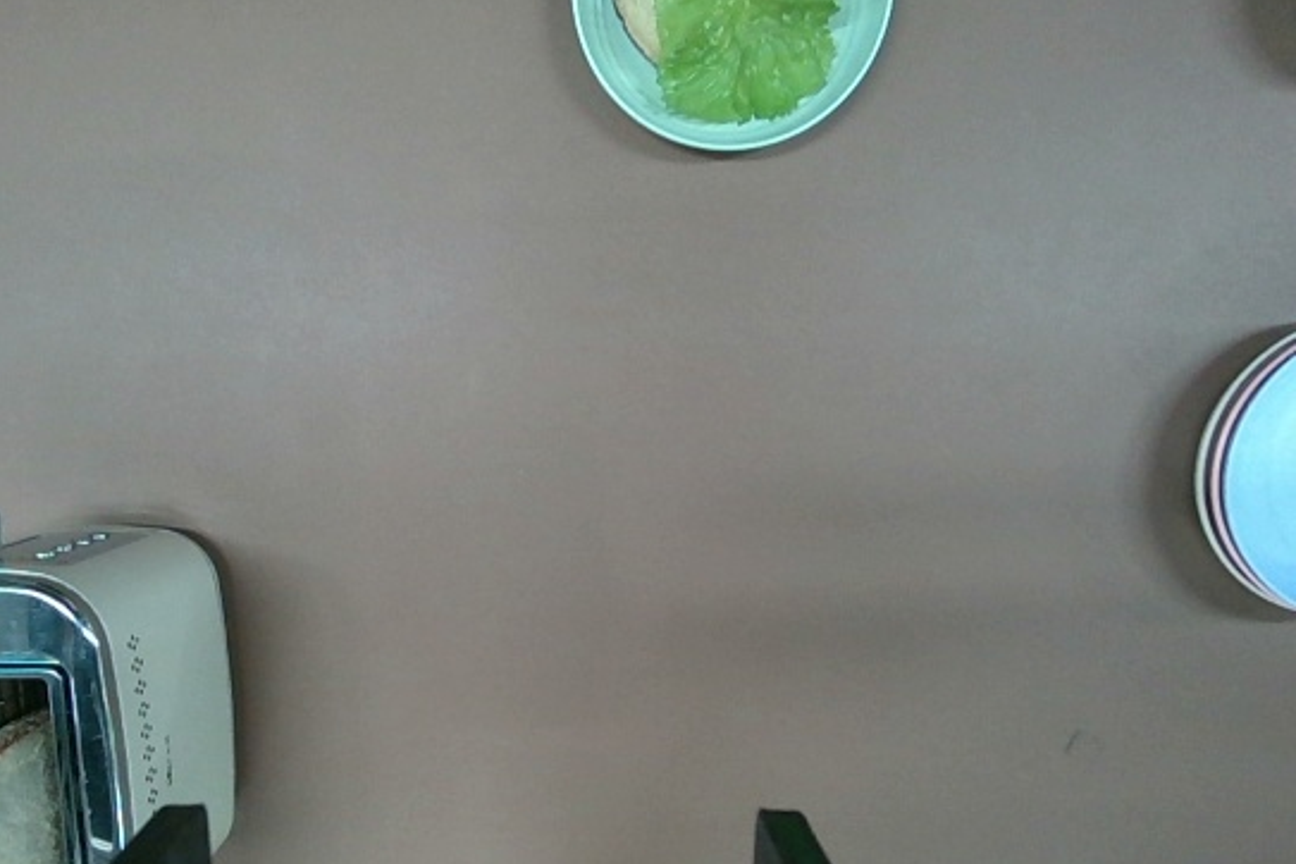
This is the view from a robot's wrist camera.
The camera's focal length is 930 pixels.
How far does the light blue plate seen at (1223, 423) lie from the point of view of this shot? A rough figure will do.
0.58 meters

